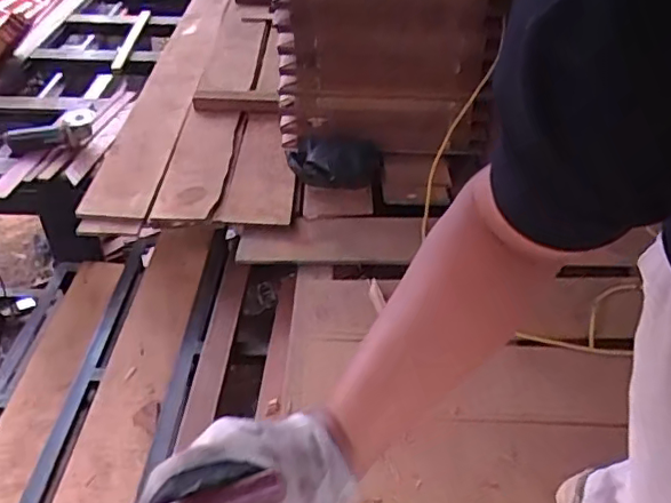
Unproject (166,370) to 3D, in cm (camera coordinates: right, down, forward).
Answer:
(-44.7, 31.6, 168.6)

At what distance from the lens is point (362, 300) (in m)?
1.50

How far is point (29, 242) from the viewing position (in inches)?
103.67

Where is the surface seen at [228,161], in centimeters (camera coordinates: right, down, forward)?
(-32.0, -26.7, 190.0)

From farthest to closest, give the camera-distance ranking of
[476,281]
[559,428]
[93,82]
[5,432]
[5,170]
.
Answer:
[93,82], [5,170], [5,432], [559,428], [476,281]

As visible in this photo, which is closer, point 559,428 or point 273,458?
point 273,458

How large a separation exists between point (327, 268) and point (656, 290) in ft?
3.61

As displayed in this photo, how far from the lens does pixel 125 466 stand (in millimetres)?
1434

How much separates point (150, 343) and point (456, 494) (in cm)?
94.3

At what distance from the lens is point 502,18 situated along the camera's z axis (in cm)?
157.1

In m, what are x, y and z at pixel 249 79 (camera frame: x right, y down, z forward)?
(-0.305, -0.613, 2.272)

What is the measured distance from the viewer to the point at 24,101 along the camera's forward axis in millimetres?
2047

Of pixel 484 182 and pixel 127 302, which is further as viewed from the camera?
pixel 127 302

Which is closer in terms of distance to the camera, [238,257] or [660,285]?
[660,285]

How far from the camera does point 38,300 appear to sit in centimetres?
230.8

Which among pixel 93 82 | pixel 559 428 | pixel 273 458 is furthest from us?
pixel 93 82

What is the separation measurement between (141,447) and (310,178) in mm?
808

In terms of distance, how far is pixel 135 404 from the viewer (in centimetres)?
158.4

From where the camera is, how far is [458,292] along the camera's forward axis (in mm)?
454

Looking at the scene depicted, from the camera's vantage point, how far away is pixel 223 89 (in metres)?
2.21

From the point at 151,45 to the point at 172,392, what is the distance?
1658mm

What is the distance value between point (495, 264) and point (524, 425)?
31.19 inches

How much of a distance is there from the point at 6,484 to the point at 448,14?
1534mm
